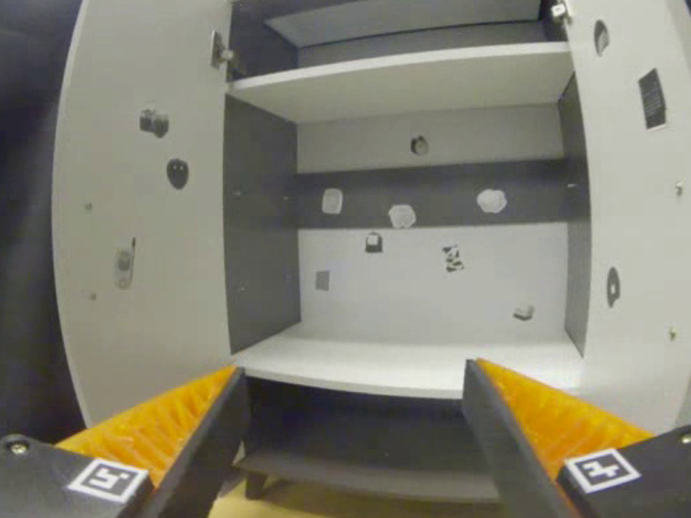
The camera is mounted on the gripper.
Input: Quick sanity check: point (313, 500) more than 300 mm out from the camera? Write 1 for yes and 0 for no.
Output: 1
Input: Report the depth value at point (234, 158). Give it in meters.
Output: about 0.591 m
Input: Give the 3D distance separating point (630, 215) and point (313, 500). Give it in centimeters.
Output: about 66.1 cm
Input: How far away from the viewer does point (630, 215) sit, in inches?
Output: about 11.3 in
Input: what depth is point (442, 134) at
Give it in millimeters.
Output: about 745 mm
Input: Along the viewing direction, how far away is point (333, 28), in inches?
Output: about 26.5 in
